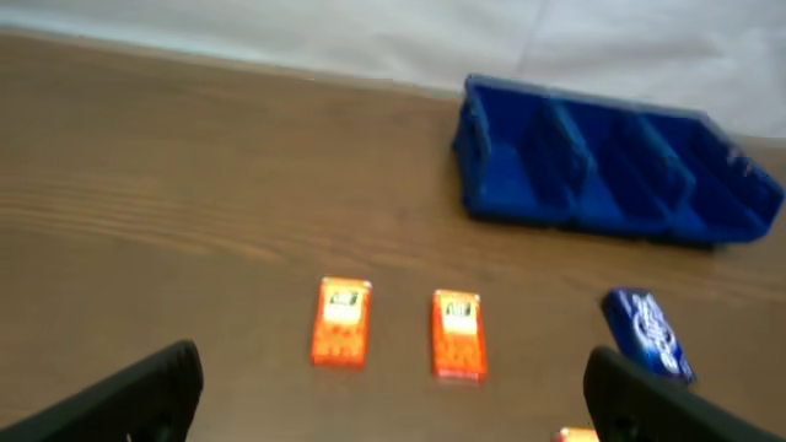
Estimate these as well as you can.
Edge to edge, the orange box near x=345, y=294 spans 3.6 centimeters.
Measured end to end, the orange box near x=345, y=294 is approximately 6.6 centimeters.
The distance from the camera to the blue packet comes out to 30.7 centimeters.
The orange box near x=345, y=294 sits 30.4 centimeters from the camera.
